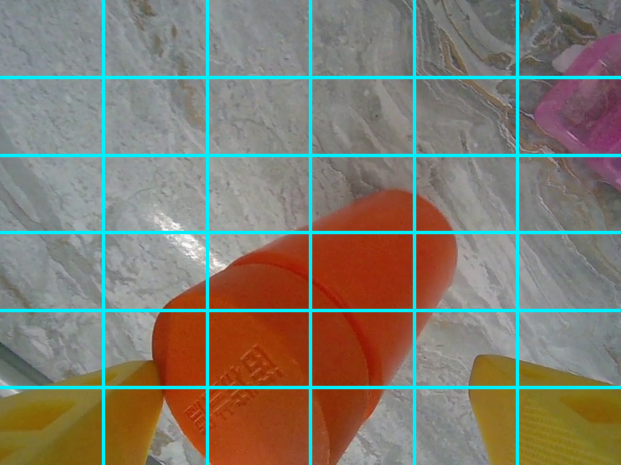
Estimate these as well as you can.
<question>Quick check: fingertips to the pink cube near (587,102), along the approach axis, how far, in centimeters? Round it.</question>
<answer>10 centimeters</answer>
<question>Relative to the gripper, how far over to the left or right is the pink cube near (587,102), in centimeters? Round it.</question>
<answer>12 centimeters to the right</answer>
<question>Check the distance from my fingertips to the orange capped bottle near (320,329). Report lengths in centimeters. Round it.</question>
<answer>2 centimeters</answer>
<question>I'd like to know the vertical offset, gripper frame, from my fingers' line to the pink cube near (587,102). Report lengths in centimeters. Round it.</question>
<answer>5 centimeters up</answer>
